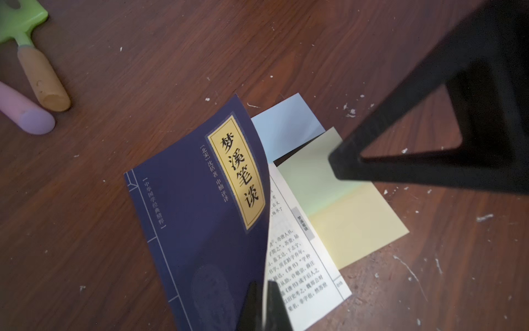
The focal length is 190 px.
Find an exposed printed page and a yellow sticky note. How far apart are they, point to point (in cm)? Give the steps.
Exposed printed page: at (302, 268), depth ≈ 15.9 cm
Yellow sticky note: at (355, 222), depth ≈ 17.2 cm
Difference in the image plane ≈ 6.2 cm
Depth difference = 17.2 - 15.9 = 1.3 cm
Straight-line distance = √(difference in the image plane² + depth difference²) = √(6.2² + 1.3²) = 6.3 cm
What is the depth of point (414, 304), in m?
0.155
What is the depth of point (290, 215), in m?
0.172
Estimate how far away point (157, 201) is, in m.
0.175
